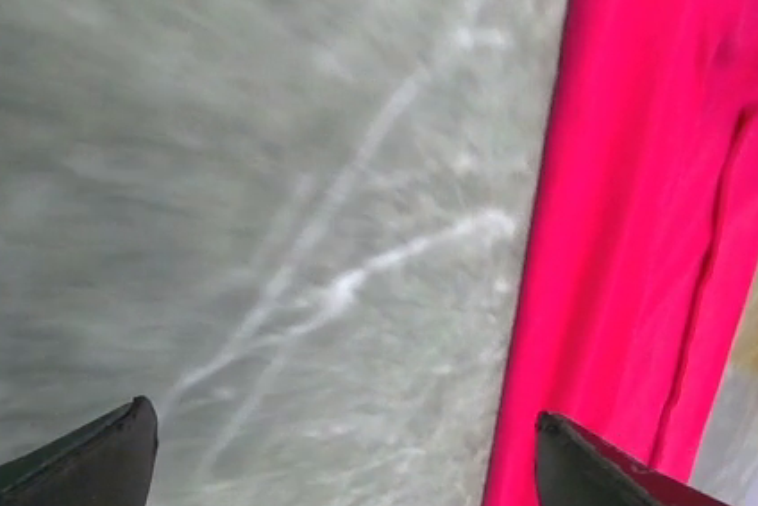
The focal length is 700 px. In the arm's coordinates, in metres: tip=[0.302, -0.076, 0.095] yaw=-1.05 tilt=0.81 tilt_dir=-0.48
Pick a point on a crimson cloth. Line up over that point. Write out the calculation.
Crimson cloth: pixel (701, 27)
Where the gripper would land: (165, 300)
Gap right in the picture ≈ 0.266 m
Gap up in the picture ≈ 0.065 m
Picture right, in the arm's axes = (cos(yaw), sin(yaw)) = (cos(-1.05), sin(-1.05)) = (0.498, -0.867)
Picture up, in the arm's axes = (-sin(yaw), cos(yaw)) = (0.867, 0.498)
Move = gap right × picture right + gap up × picture up = 0.266 × (0.498, -0.867) + 0.065 × (0.867, 0.498) = (0.189, -0.198) m
New position = tip + move = (0.302, -0.076) + (0.189, -0.198) = (0.491, -0.274) m
Length of the move = √(0.189² + (-0.198)²) = 0.274 m
Already lined up (within 0.02 m)? 0.274 ≥ 0.02, so no
